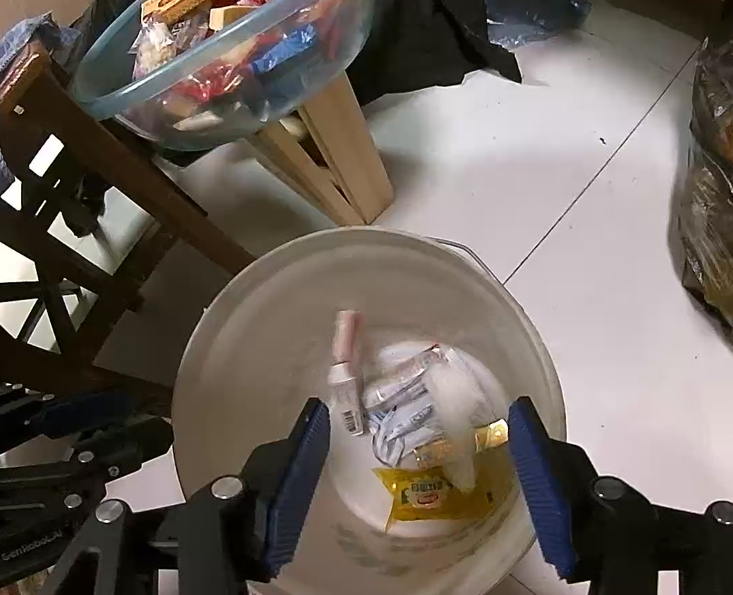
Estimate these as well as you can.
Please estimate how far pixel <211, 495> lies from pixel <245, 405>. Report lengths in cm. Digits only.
27.4
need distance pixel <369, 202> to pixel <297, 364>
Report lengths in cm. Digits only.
26.0
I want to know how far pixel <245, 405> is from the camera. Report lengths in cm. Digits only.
33.4
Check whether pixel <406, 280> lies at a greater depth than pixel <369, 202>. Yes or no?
no
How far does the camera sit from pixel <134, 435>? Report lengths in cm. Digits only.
15.6
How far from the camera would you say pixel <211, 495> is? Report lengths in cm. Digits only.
7.4
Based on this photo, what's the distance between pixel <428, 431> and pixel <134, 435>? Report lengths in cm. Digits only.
27.7
